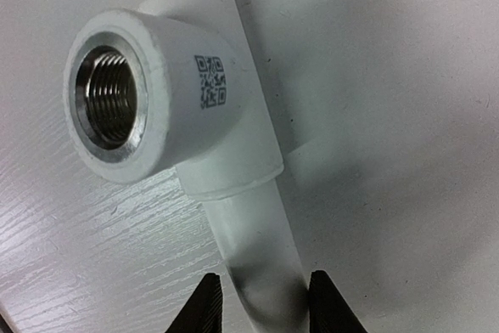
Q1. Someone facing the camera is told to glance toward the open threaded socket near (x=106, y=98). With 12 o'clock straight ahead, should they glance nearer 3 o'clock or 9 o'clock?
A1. 3 o'clock

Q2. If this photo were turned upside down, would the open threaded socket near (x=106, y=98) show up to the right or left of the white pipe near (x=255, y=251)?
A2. right

